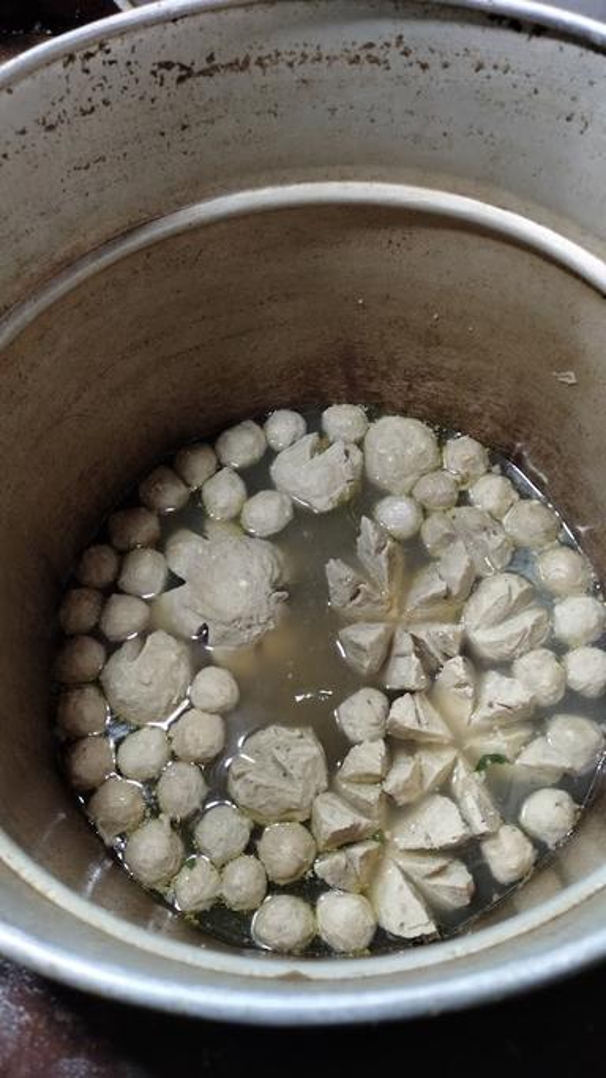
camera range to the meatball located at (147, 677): 88.5 centimetres
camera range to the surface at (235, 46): 81.0 centimetres
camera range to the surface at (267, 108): 84.4 centimetres
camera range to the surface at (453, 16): 79.6 centimetres
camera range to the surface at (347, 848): 84.5 centimetres
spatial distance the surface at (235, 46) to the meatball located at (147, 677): 36.2 centimetres
